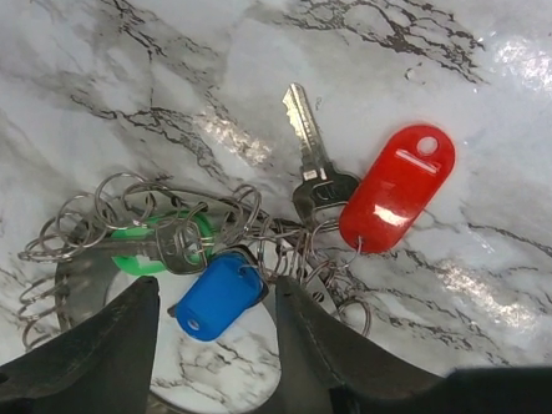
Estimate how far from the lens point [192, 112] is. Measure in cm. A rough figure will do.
18 centimetres
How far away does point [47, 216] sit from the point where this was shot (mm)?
212 millimetres
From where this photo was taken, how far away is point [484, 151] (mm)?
157 millimetres
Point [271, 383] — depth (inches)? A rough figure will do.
8 inches
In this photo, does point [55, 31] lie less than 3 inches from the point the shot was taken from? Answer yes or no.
no
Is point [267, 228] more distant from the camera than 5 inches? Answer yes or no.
yes
